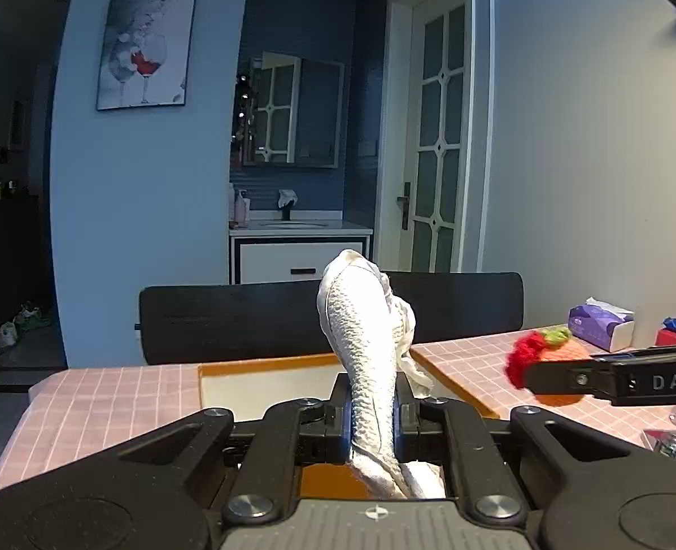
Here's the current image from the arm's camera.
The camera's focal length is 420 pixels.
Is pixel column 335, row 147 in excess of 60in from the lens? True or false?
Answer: true
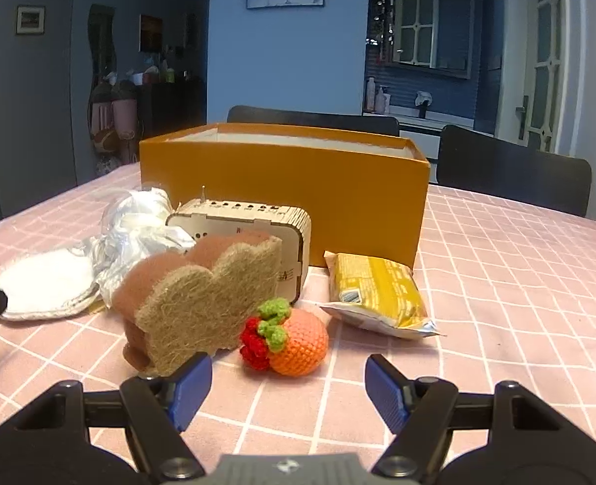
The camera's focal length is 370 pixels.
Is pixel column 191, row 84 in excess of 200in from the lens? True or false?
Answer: false
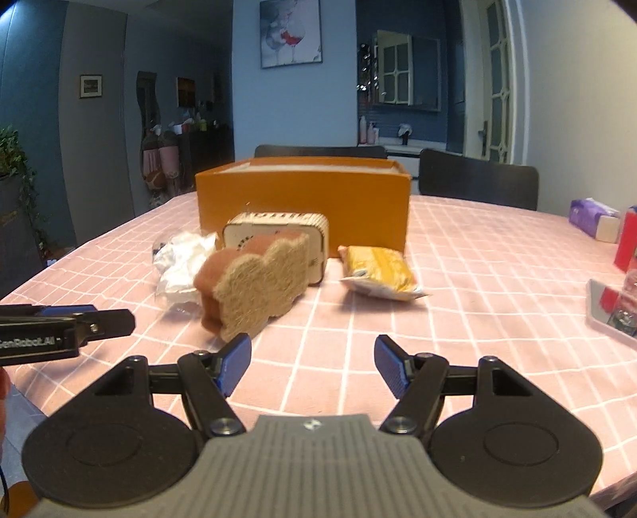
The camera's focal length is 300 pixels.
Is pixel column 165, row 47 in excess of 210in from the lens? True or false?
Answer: false
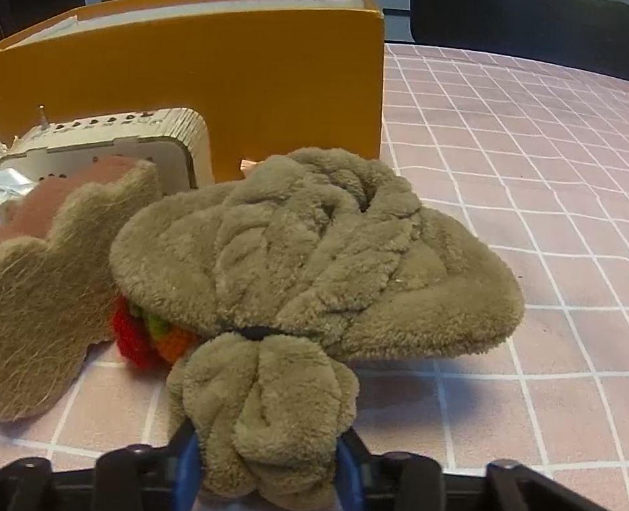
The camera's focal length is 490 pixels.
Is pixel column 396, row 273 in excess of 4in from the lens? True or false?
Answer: true
